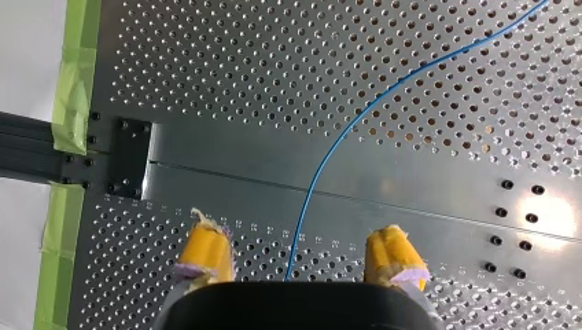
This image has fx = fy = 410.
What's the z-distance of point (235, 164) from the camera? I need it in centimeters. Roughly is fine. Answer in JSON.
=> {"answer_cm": 50}
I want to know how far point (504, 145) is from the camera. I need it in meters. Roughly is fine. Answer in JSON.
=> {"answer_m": 0.44}
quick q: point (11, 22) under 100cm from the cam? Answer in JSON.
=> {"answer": true}
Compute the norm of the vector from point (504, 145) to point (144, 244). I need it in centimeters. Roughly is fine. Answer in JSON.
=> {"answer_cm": 44}
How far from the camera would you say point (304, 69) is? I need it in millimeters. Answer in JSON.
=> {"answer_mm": 479}
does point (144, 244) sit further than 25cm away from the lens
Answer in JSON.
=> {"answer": true}
